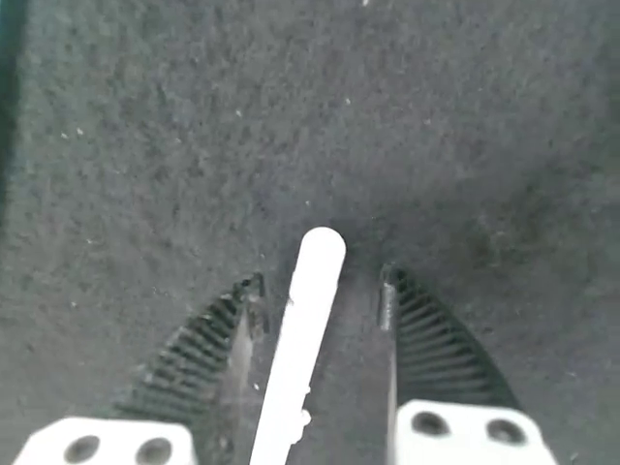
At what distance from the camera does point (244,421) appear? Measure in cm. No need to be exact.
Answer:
Approximately 16 cm.
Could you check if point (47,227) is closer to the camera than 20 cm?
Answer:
yes
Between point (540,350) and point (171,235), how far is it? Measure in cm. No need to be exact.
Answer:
About 12 cm, straight-line.
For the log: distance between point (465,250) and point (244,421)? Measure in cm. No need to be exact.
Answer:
approx 10 cm
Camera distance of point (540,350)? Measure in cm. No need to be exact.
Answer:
Its depth is about 14 cm.
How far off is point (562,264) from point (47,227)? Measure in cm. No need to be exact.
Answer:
Approximately 15 cm.
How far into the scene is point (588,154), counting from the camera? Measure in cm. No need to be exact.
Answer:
Close to 11 cm.
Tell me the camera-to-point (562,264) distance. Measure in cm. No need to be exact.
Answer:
About 12 cm from the camera.
